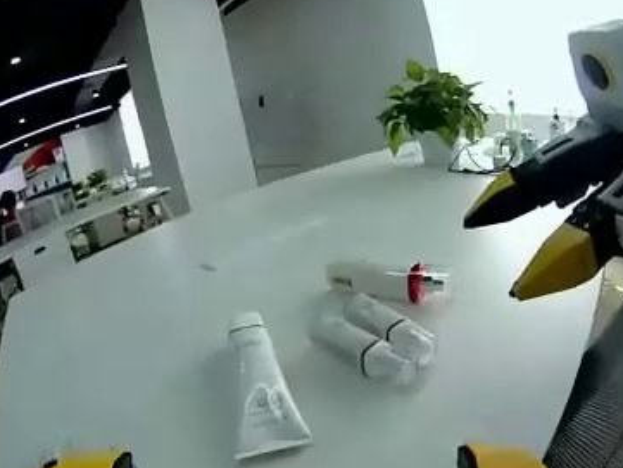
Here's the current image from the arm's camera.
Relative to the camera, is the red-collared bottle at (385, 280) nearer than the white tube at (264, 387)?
Nope.

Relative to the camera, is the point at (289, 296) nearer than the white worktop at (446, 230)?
Yep.

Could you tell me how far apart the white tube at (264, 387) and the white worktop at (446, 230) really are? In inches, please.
17.4 inches.

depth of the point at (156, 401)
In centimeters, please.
31.2 centimeters.

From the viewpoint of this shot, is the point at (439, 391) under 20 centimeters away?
Nope.

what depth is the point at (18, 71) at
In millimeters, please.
2975 millimeters.

